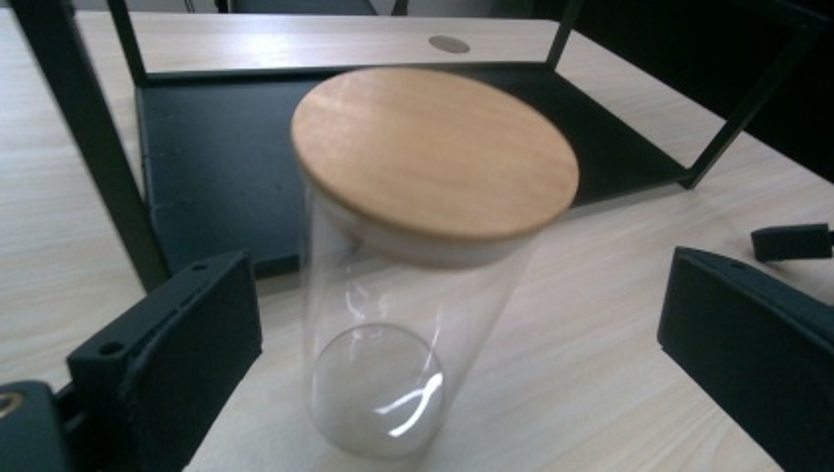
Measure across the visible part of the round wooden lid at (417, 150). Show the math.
True size ≈ 6.3 cm
Endpoints: (294, 120), (575, 190)
Size in pixels = √((575 - 294)² + (190 - 120)²) = 290 px
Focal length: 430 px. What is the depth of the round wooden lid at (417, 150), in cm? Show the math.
Distance = focal length · true size / size in pixels = 430 · 6.3 / 290 = 9.3 cm
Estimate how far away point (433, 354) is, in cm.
11.7
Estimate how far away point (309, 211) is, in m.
0.096
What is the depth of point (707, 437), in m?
0.201
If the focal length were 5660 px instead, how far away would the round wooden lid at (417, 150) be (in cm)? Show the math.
Distance = focal length · true size / size in pixels = 5660 · 6.3 / 290 = 123.0 cm
